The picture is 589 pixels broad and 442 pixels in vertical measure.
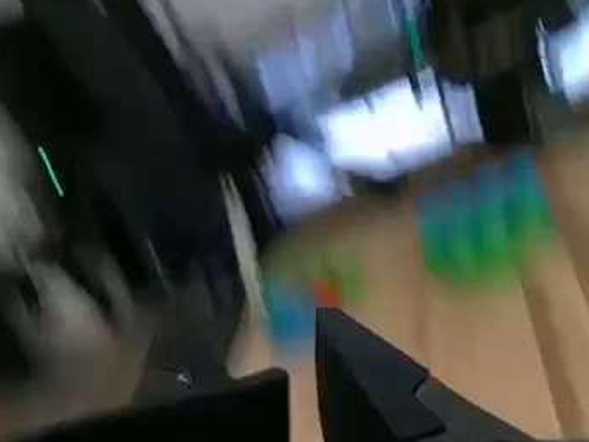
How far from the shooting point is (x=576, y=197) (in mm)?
578

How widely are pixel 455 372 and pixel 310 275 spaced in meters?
0.28

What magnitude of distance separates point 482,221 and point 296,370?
245mm

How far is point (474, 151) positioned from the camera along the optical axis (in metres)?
0.74

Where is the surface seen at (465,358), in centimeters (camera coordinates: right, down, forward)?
(14.2, 11.4, 47.1)

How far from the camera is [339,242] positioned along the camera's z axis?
75.5 centimetres

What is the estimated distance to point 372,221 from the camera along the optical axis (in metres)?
0.76

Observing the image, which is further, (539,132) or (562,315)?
(539,132)

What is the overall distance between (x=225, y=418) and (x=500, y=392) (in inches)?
16.21

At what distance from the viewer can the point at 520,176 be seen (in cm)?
61.0

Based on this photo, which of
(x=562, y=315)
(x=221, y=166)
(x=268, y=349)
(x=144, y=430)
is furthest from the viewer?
(x=221, y=166)

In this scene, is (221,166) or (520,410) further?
(221,166)

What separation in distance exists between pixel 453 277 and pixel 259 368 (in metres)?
0.23

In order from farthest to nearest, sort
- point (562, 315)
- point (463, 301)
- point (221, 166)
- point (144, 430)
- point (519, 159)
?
1. point (221, 166)
2. point (519, 159)
3. point (463, 301)
4. point (562, 315)
5. point (144, 430)

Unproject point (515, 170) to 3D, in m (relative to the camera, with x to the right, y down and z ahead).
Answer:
(0.239, -0.055, 0.619)

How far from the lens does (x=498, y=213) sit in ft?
1.92

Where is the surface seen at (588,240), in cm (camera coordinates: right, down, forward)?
(26.4, 1.8, 51.5)

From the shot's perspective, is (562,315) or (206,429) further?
(562,315)

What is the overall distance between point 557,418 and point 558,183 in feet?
1.01

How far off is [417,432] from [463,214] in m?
0.56

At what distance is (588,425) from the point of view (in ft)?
1.21

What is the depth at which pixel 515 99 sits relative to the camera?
709 millimetres

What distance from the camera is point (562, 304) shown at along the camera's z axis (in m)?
0.47
